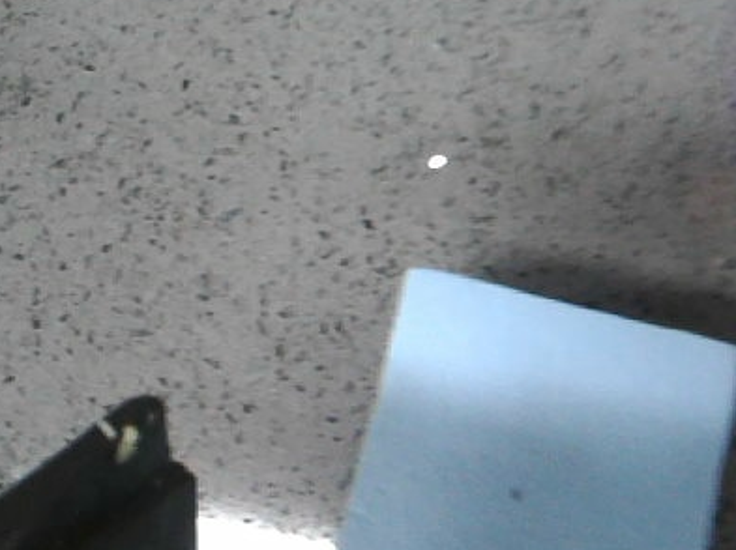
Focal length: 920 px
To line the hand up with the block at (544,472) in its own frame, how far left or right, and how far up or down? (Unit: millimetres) Right 10 mm, then down 25 mm
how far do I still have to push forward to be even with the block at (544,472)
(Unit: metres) 0.031 m
